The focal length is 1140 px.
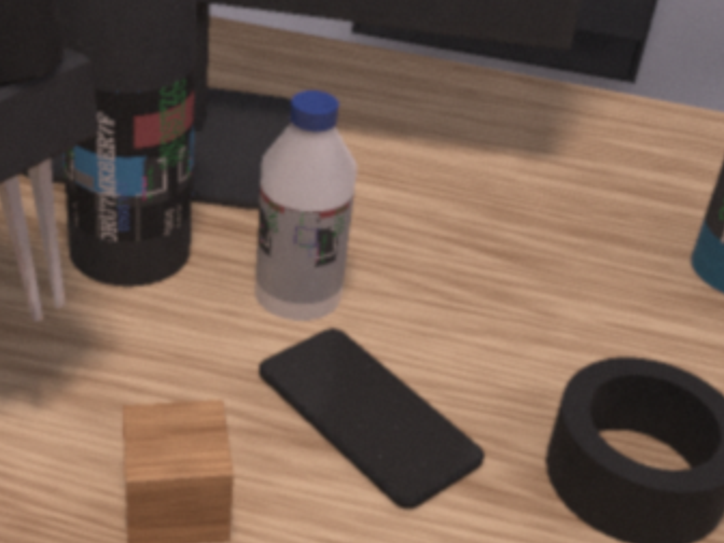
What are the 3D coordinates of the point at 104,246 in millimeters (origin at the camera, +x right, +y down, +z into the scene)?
(-175, -17, 771)

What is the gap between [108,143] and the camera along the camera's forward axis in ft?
2.361

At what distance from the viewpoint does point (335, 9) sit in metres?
0.857

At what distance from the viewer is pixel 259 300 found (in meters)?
0.791

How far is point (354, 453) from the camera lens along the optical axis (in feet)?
2.233

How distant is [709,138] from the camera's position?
104.3 cm

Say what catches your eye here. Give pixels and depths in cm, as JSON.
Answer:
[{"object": "bottle", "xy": [304, 214], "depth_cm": 72.8}]

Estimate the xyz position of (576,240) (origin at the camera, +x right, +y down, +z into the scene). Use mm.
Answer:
(167, -25, 894)

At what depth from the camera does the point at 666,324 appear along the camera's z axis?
2.699 ft

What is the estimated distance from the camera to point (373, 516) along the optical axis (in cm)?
65.6

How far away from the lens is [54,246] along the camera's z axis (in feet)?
2.024
